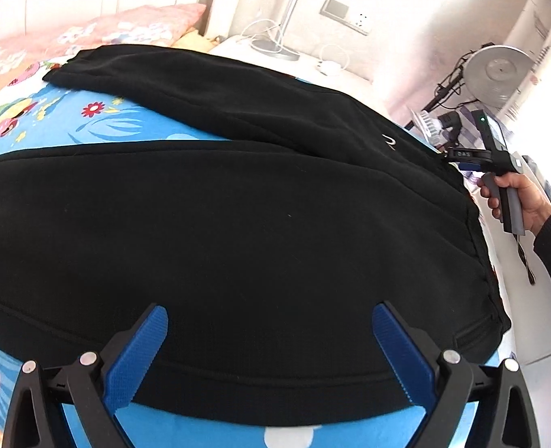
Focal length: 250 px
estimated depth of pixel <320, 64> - 23.5 inches.
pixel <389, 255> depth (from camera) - 8.7 inches.
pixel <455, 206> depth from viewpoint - 12.0 inches.
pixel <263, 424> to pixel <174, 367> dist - 2.8 inches.
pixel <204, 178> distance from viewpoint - 8.2 inches.
